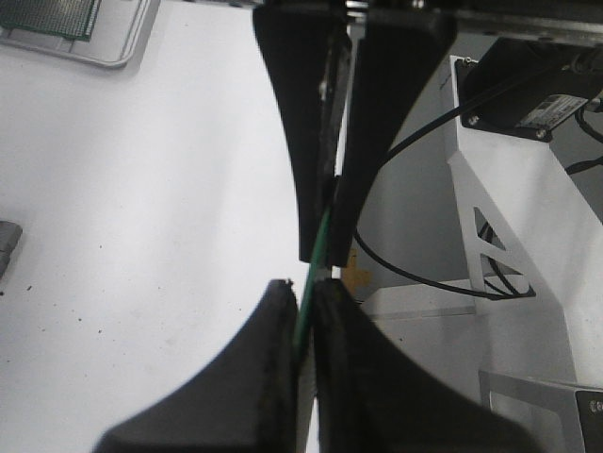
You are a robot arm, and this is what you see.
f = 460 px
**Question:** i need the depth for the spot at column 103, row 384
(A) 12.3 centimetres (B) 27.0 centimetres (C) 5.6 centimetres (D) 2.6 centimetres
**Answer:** B

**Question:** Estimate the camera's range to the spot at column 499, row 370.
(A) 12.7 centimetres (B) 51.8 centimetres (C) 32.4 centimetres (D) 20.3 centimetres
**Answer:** B

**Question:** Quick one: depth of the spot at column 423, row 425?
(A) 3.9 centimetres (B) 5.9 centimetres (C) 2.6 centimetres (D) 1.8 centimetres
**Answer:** B

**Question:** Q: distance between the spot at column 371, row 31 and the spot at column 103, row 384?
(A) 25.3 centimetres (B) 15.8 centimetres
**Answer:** A

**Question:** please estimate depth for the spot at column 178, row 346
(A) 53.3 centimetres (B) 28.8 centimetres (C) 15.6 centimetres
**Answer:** B

